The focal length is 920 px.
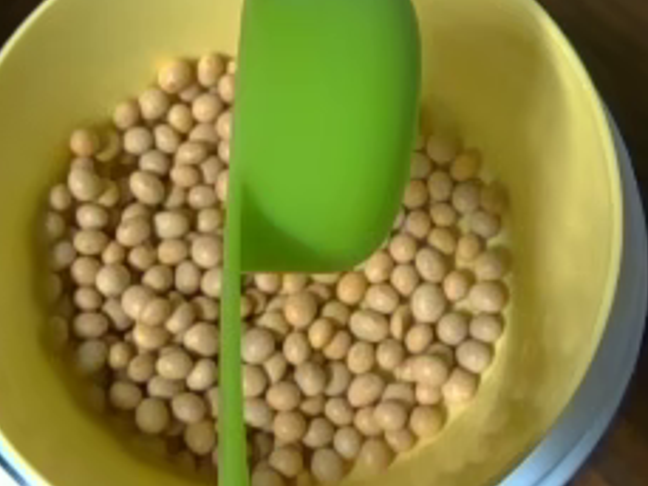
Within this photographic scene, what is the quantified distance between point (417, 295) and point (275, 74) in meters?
0.078

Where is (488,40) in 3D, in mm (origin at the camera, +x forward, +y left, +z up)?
(177, -29, 37)

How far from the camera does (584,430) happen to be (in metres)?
0.201

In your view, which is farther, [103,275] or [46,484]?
[103,275]

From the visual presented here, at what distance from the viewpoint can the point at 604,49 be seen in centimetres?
25.6

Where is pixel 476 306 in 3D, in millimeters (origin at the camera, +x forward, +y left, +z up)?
(190, -30, -13)

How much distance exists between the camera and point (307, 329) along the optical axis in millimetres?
187

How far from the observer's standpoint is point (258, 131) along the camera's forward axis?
0.123m

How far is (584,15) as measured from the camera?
0.849 ft

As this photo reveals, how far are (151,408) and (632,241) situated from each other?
0.108 metres

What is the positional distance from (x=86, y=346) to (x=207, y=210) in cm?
3.8

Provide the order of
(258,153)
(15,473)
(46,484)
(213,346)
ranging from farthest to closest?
(15,473) > (213,346) > (46,484) > (258,153)

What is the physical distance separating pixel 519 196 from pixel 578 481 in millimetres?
80

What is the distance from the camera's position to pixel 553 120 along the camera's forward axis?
17.0cm

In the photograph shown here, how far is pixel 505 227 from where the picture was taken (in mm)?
193

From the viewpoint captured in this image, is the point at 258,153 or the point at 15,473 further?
the point at 15,473

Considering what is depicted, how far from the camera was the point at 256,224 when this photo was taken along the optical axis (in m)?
0.124

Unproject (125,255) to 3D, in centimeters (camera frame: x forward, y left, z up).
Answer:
(19.0, 4.2, -0.3)

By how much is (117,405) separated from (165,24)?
0.079 meters

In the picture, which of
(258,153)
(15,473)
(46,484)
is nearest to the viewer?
(258,153)

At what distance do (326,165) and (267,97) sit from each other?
0.47 inches

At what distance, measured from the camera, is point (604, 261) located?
0.154 metres
